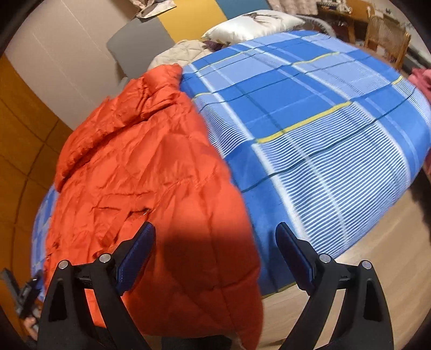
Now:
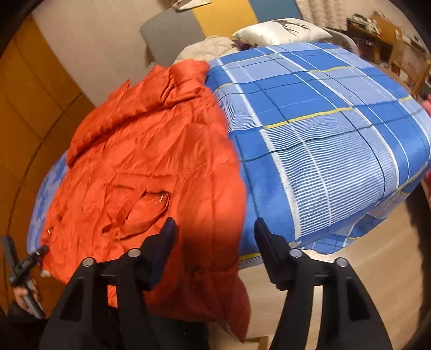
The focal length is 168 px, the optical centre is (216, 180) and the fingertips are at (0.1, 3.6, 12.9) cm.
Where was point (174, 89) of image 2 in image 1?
[149, 99]
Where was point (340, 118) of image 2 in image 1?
[340, 117]
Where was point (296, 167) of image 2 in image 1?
[303, 192]
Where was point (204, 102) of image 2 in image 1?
[180, 109]
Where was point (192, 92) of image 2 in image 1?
[167, 99]
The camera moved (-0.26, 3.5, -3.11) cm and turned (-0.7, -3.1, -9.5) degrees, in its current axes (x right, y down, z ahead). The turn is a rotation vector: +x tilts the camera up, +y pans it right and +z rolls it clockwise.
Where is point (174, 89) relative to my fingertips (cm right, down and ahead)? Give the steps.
Same point in image 1: (149, 99)
Lens distortion: too large to triangulate
Depth ≈ 26.4 cm
Right of the camera ≈ -7.5 cm
Down from the camera ≈ -16.5 cm
Offset = (right, down, depth) - fingertips = (-7.5, -16.5, 26.4) - (0.1, 3.6, 12.9) = (-7.6, -20.1, 13.5) cm
Between the fingers? no
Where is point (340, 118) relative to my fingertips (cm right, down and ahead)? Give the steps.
Same point in image 1: (340, 117)
Lens distortion: large, but it has little effect on this depth
Corrected for the turn = (340, 117) rotated by (0.7, 3.1, 9.5) degrees = (365, 135)
Parallax in x = 365 - 340 = 25 px
Pixels from centre = 365 - 216 = 149 px
Depth = (focal length * move right - pixels from centre * move ahead) / parallax = (168 * (-0.26) - 149 * (-3.11)) / 25 = (-43.68 - (-463.39)) / 25 = 419.71 / 25 = 16.8 cm
Right of the camera ≈ 16.7 cm
Down from the camera ≈ -8.4 cm
Offset = (right, down, depth) - fingertips = (16.7, -8.4, 16.8) - (0.1, 3.6, 12.9) = (16.6, -12.0, 3.9) cm
Between the fingers? no
